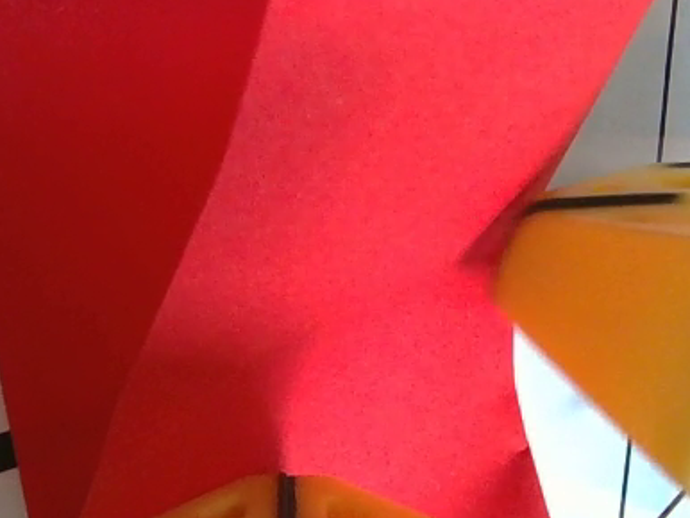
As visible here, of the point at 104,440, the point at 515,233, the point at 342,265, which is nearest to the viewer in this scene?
the point at 104,440

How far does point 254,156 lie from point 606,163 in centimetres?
10.0

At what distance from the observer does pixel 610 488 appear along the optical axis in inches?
7.42

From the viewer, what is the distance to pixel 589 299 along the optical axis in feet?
0.328

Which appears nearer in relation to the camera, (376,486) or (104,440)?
(104,440)

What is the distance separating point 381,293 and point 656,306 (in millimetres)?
35

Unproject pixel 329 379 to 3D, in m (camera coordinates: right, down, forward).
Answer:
(-0.002, 0.016, 0.096)

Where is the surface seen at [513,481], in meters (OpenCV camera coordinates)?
(0.032, 0.043, 0.140)

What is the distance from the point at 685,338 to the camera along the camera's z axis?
0.297 feet

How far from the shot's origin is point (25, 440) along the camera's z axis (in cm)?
6.2

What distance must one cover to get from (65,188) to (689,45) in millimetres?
166

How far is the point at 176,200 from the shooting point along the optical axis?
0.071 meters

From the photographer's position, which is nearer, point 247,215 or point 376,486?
point 247,215

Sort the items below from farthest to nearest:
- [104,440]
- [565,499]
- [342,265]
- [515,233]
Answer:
[565,499]
[515,233]
[342,265]
[104,440]

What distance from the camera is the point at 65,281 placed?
0.207 ft

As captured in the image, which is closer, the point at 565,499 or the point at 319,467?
the point at 319,467

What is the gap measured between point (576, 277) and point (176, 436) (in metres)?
0.059

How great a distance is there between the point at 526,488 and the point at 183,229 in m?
0.101

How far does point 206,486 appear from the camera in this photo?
0.270ft

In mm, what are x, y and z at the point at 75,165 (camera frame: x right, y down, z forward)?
(-24, -9, 62)

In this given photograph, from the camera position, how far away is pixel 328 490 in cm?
8.5

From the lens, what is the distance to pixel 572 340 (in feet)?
0.336

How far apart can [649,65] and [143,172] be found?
0.132 m
